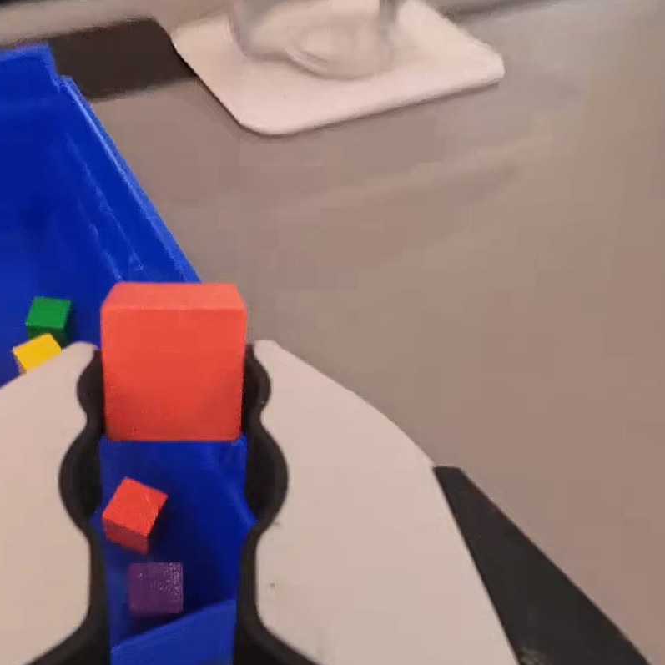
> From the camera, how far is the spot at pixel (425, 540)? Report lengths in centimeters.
~8.4 cm
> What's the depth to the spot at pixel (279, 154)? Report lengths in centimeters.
~47.4 cm
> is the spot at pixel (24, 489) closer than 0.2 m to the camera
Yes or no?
Yes
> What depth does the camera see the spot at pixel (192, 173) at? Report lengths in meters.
~0.447 m
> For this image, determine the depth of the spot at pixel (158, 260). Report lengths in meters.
~0.251 m
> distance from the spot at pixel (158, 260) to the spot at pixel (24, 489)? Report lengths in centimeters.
~17.9 cm
